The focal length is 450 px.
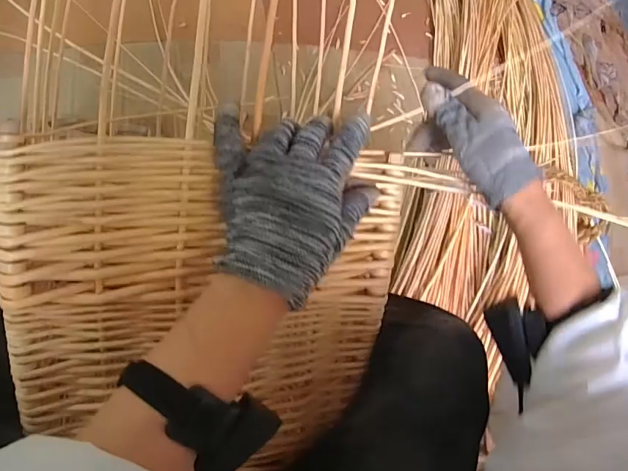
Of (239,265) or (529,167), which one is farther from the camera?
(529,167)

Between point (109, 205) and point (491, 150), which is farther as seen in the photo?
point (491, 150)

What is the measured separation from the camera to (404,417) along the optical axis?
345 millimetres

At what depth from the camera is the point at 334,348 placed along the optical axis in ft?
1.279

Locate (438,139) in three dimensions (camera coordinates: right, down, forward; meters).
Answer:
(0.112, -0.086, 0.389)

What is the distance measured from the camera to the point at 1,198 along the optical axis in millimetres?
243

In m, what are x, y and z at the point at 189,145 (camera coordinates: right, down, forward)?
(-0.085, -0.063, 0.299)

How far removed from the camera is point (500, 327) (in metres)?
0.317

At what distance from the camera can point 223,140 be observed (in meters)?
0.296

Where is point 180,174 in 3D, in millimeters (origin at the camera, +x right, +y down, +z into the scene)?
(-91, -43, 301)

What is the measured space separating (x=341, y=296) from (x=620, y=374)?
236 millimetres

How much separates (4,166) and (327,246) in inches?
8.74

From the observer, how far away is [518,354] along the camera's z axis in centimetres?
30.8

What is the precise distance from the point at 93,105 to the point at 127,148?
1.775ft

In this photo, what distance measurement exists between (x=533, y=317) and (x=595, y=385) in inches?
3.08

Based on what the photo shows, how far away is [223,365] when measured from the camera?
0.261 meters

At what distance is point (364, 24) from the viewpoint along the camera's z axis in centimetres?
97.2

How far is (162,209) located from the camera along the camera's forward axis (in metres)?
0.303

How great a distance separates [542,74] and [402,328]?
924 millimetres

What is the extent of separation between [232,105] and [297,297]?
13.9 centimetres
